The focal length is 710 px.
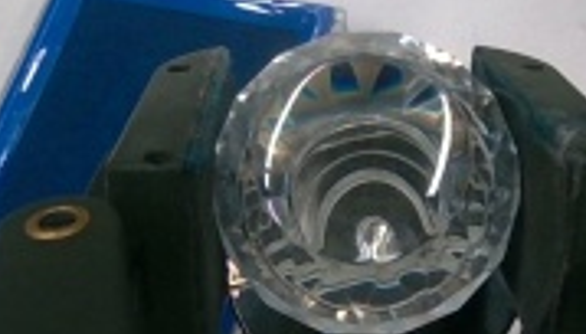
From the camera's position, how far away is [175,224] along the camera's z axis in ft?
0.268

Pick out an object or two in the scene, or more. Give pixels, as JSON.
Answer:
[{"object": "faceted clear-handled round black stamp", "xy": [368, 204]}]

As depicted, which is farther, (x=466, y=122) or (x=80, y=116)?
(x=80, y=116)

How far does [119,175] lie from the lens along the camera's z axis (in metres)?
0.080

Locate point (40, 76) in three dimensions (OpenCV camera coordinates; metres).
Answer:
(-0.070, -0.025, 0.199)

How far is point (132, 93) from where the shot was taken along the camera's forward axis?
19.4 centimetres

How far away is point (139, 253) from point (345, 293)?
25 millimetres

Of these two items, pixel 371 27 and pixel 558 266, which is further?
pixel 371 27

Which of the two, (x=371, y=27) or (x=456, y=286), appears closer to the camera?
(x=456, y=286)

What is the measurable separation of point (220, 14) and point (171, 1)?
0.62 inches

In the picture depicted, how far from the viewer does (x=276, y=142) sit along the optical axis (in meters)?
0.095

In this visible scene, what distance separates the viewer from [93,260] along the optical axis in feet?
0.236

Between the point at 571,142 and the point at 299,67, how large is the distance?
3.7 centimetres

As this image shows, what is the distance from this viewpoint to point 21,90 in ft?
0.647

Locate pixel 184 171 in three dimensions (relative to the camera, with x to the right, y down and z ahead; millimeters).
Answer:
(-12, 1, 80)

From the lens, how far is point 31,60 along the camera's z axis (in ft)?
0.657

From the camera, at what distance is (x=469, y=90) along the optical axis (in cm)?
9.4
